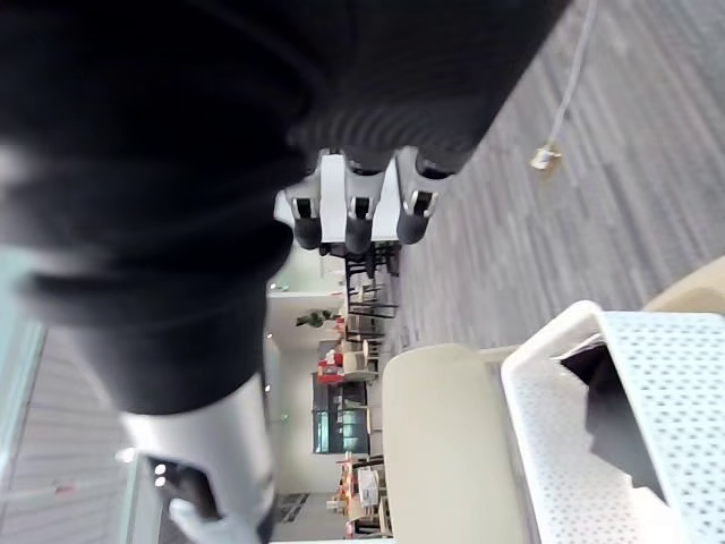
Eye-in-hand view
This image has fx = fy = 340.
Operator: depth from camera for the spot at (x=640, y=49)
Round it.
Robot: approximately 80 cm
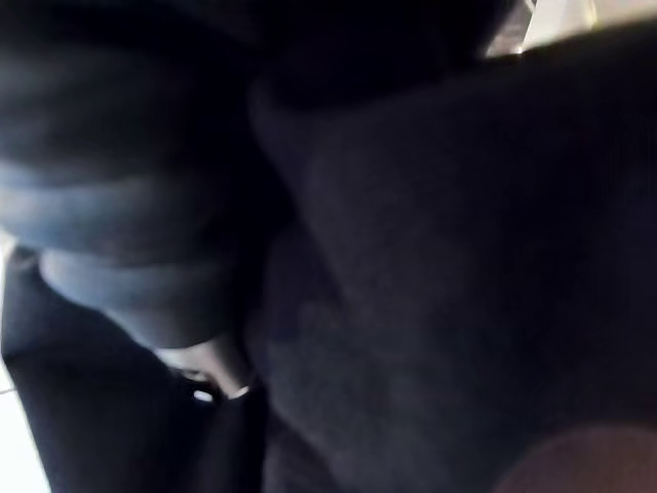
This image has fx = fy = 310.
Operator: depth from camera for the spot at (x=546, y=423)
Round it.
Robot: approximately 5 cm
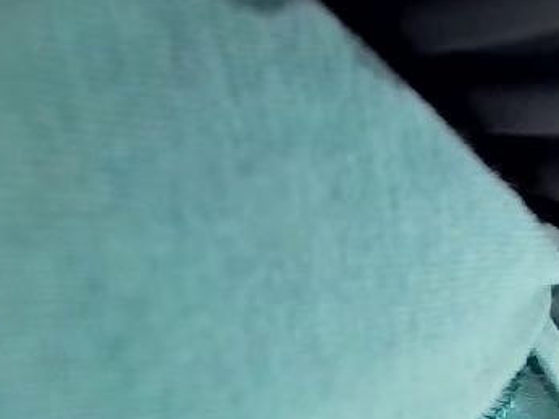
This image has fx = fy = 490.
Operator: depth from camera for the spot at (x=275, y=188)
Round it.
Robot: approximately 6 cm
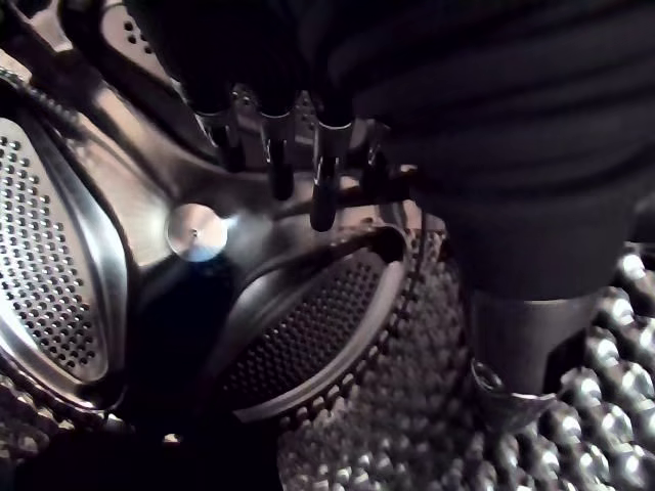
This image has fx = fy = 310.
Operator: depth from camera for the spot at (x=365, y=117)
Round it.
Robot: approximately 7 cm
